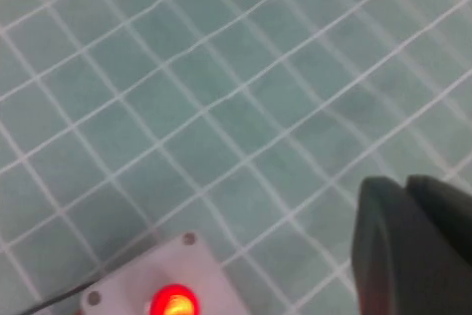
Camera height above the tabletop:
40cm
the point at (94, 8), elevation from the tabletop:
0cm
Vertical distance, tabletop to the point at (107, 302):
6cm
